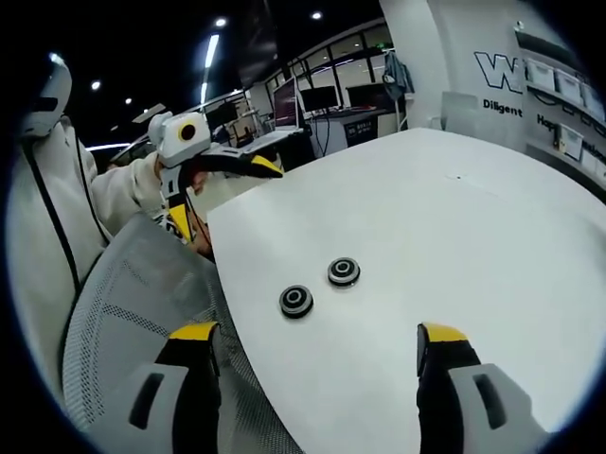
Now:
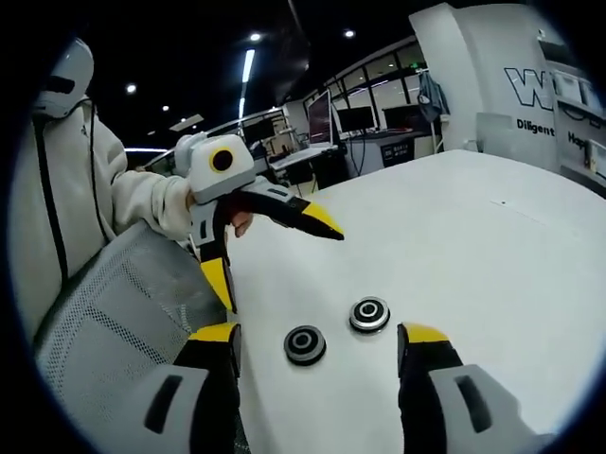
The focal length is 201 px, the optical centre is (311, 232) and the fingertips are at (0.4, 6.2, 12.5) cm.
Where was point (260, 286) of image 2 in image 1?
[245, 257]
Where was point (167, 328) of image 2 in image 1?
[172, 309]
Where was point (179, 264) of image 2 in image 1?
[169, 248]
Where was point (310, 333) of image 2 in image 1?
[299, 290]
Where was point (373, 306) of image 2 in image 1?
[346, 265]
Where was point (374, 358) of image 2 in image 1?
[352, 308]
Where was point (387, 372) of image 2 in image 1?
[369, 327]
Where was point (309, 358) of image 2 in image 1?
[300, 310]
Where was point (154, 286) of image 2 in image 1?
[154, 274]
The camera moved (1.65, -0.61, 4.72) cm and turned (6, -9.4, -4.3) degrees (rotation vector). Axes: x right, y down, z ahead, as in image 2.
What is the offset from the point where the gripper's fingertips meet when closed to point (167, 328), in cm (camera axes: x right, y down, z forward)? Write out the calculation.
Match in image 1: (172, 309)
Lens distortion: too large to triangulate
Depth by eye: about 18.1 cm
Right of the camera: about -18.1 cm
Down from the camera: about 12.0 cm
Offset = (right, down, depth) - fingertips = (-18.1, 12.0, 18.1) - (0.4, 6.2, 12.5) = (-18.5, 5.8, 5.6) cm
Between the fingers? no
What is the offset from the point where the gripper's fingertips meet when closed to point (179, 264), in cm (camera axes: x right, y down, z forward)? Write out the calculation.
Match in image 1: (169, 248)
Lens distortion: too large to triangulate
Depth by eye: about 27.3 cm
Right of the camera: about -21.5 cm
Down from the camera: about 5.2 cm
Offset = (right, down, depth) - fingertips = (-21.5, 5.2, 27.3) - (0.4, 6.2, 12.5) = (-21.9, -1.0, 14.8) cm
Between the fingers? no
